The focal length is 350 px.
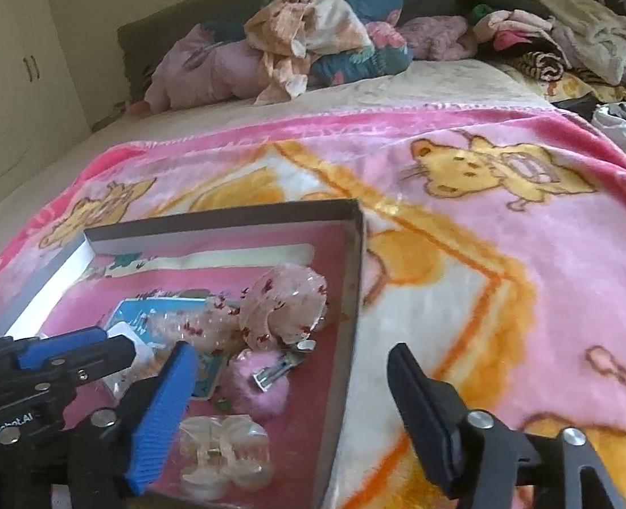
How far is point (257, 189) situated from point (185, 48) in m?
1.651

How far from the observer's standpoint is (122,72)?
2050 millimetres

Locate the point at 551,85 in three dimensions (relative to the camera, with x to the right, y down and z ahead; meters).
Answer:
(0.937, -0.655, 1.002)

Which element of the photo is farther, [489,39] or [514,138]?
[489,39]

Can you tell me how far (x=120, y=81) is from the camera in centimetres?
210.0

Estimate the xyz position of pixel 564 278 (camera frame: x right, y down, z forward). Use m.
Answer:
(0.179, 0.016, 0.201)

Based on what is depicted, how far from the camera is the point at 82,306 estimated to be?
0.276 metres

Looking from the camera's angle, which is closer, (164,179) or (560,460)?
(560,460)

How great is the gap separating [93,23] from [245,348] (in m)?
2.907

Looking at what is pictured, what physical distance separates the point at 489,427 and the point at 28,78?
3.008 metres

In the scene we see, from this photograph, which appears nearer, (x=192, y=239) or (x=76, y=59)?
(x=192, y=239)

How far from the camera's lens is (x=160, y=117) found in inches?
49.27

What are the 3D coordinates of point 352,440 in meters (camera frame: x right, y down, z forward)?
(0.021, 0.091, 0.154)

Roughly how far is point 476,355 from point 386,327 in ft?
0.194

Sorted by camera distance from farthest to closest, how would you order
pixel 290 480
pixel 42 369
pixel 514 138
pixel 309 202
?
pixel 514 138
pixel 309 202
pixel 290 480
pixel 42 369

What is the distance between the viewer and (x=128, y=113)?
1657mm

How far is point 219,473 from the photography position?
12.0 cm

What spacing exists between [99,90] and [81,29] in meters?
0.570

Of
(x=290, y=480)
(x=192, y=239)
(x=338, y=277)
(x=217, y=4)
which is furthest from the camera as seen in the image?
(x=217, y=4)

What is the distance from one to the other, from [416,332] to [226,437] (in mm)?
124

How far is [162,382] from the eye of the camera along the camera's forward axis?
0.297 ft

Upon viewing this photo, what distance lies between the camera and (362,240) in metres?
0.221

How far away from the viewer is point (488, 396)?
0.491 feet
